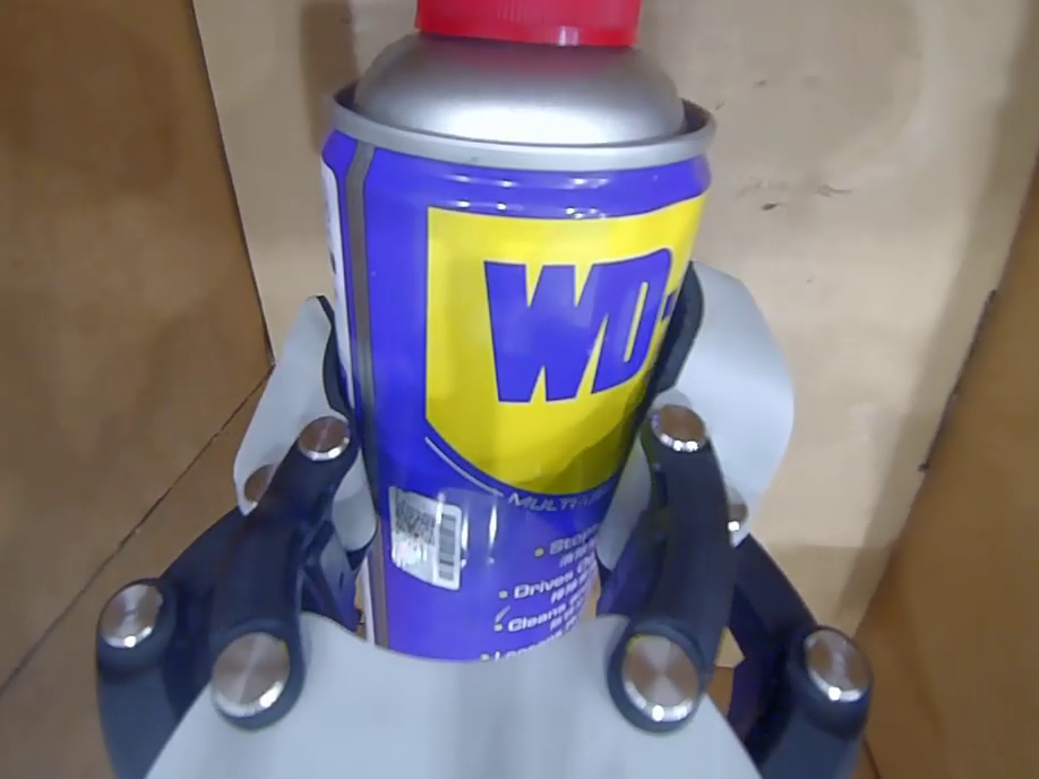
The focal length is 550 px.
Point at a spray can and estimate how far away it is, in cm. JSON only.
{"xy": [515, 176], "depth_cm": 6.6}
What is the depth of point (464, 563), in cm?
9.7
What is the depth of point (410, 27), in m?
0.133
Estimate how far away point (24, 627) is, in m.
0.095
